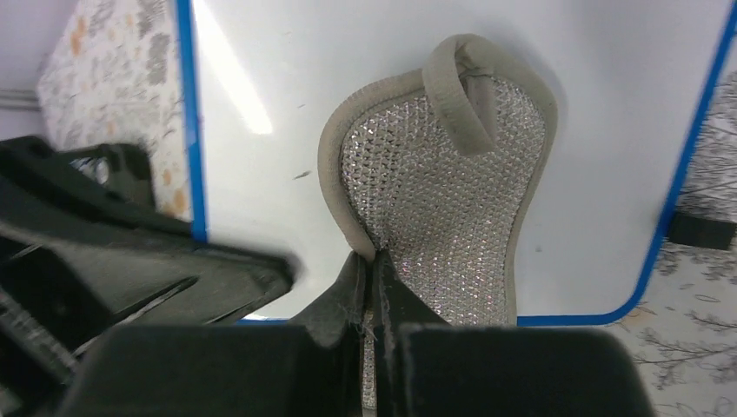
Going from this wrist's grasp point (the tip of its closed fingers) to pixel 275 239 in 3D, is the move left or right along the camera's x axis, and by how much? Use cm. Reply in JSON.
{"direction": "left", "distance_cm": 3.9}

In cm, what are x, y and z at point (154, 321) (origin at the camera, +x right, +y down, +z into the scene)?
(-8.6, 4.3, 14.8)

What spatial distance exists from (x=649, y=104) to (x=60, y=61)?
0.843 metres

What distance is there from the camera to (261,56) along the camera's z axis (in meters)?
0.133

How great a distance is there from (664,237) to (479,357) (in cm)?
19.6

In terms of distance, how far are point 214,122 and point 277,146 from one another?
0.024 m

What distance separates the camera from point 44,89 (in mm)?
706

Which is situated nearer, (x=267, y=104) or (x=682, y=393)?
(x=267, y=104)

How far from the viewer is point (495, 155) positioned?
0.447 feet

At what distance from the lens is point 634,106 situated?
159 mm

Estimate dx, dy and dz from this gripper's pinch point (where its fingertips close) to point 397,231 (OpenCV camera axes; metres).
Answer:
(0.010, -0.011, -0.012)

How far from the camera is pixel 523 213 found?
0.150 meters

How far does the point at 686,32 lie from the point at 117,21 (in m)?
0.617

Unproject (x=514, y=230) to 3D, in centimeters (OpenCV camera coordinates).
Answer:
(5.8, 0.7, 15.3)

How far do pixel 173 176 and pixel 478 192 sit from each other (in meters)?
0.446

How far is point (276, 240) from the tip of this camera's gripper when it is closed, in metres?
0.039

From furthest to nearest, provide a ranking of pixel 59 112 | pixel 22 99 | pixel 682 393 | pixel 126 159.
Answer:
pixel 22 99 > pixel 59 112 > pixel 126 159 > pixel 682 393

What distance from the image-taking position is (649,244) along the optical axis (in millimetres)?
178

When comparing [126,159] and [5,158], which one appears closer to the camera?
[5,158]

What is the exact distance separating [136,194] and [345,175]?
469 mm

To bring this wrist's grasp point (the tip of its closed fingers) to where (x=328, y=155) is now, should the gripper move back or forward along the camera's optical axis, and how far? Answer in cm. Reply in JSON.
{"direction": "back", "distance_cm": 2.5}

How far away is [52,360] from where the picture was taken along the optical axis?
0.439 ft

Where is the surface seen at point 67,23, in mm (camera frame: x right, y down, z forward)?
(-491, -306, 599)

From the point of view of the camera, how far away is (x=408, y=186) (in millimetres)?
132

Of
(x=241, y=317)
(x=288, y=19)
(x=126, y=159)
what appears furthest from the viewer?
(x=126, y=159)

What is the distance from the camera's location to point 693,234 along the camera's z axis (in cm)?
16.9

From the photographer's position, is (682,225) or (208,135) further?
(682,225)
